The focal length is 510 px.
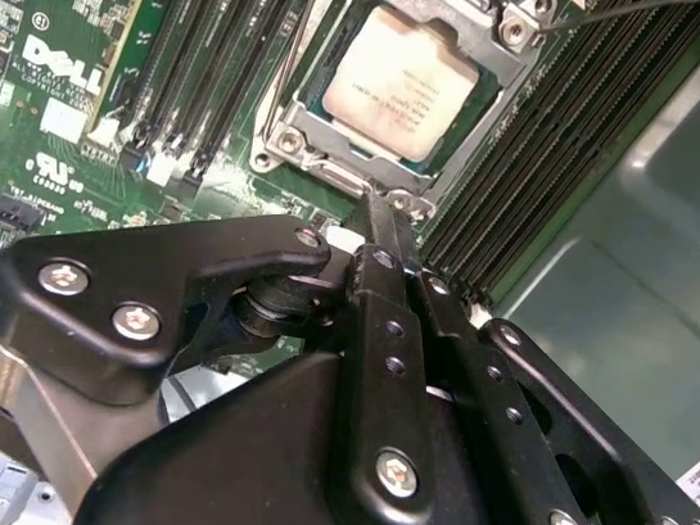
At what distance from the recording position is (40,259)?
70 mm

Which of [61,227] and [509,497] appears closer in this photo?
[509,497]

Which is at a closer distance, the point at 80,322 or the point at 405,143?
the point at 80,322

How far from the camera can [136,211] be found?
0.637ft

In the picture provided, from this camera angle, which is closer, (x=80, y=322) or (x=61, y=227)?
(x=80, y=322)

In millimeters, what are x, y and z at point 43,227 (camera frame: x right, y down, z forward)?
(-120, -14, 195)

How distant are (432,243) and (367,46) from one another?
0.081 m

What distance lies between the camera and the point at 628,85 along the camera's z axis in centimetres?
18.5

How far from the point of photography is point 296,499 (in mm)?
61

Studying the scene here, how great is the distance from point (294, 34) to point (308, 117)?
0.027 m

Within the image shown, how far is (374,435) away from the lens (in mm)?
67

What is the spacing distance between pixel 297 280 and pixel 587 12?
0.474ft

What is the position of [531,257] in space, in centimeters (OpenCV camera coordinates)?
(7.7, -0.2, 21.7)

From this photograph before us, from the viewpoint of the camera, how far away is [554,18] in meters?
0.174

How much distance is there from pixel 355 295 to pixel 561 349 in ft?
0.385

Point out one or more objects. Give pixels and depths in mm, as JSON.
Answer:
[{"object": "black-framed socket", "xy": [307, 116], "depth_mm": 175}, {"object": "cpu", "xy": [398, 82], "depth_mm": 171}]

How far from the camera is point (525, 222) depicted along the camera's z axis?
0.209 metres

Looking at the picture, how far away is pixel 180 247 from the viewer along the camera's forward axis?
3.49 inches
